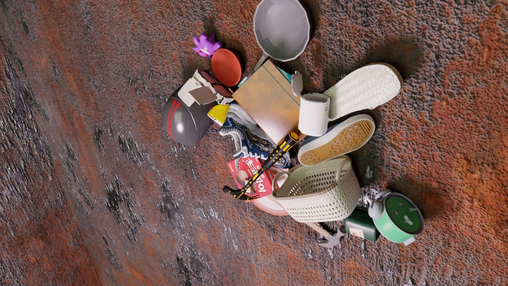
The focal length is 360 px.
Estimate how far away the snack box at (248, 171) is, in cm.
123.3
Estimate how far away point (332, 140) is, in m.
0.973
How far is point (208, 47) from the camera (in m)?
1.138
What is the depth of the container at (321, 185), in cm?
106.3
